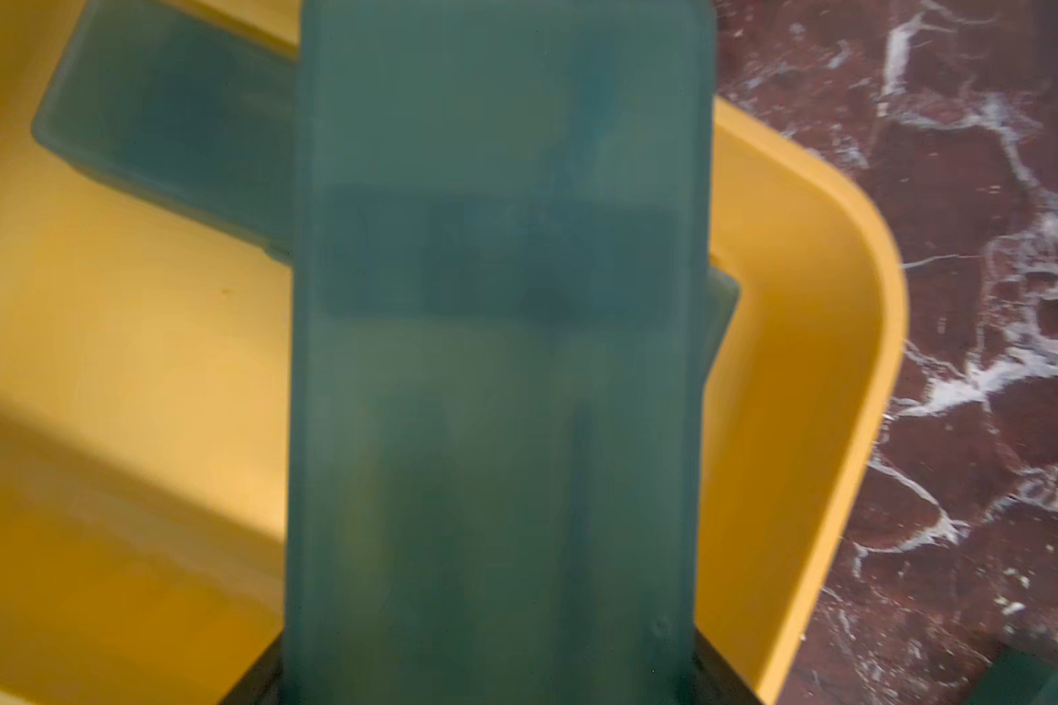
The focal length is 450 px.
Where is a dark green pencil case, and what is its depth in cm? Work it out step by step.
Location: (497, 315)
Edge pixels: (292, 368), (704, 378)
Span in pixels = sqrt((704 - 292)^2 + (378 - 368)^2) = 412 px
True span ≈ 6.8 cm
Distance from the camera = focal length * true span / span in pixels = 450 * 6.8 / 412 = 7.4 cm
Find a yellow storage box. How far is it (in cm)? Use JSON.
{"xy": [831, 358], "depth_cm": 16.6}
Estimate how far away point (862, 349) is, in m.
0.157
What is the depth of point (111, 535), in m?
0.189
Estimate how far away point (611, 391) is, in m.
0.074
